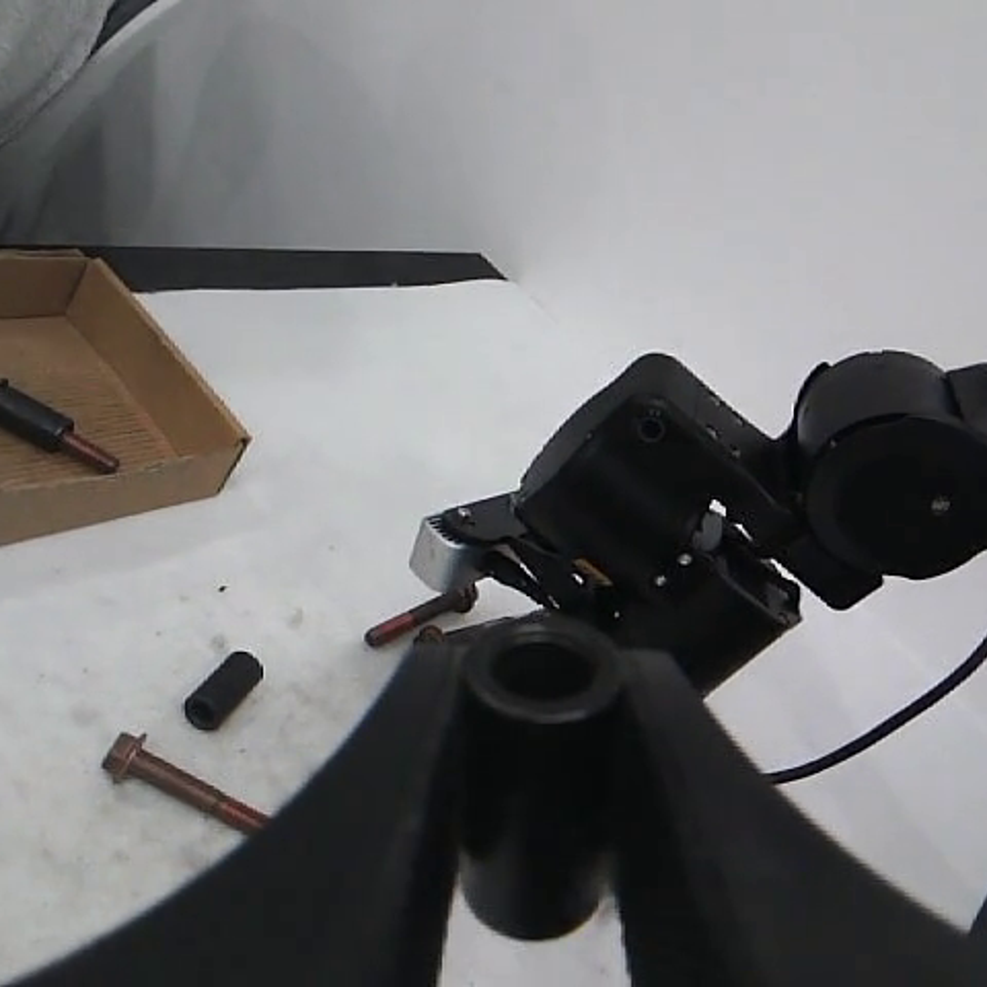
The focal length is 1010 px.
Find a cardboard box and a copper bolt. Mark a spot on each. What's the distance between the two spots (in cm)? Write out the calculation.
Cardboard box: at (40, 319), depth ≈ 56.5 cm
Copper bolt: at (126, 759), depth ≈ 37.7 cm
Gap in the image plane ≈ 22.2 cm
Depth gap = 56.5 - 37.7 = 18.8 cm
Total distance = sqrt(gap in the image plane^2 + depth gap^2) = sqrt(22.2^2 + 18.8^2) = 29.1 cm
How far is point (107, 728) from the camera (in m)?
0.399
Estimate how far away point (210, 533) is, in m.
0.506
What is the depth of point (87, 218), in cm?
139.3
